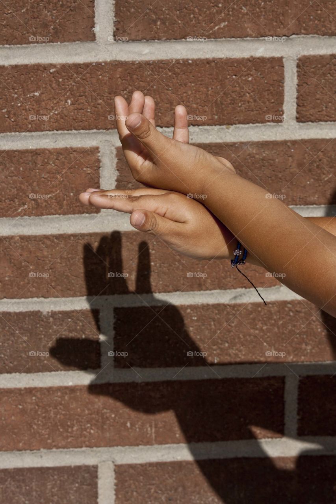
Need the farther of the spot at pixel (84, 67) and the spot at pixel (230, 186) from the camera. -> spot at pixel (84, 67)
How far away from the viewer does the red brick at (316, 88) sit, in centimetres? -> 56
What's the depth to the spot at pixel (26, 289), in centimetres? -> 59
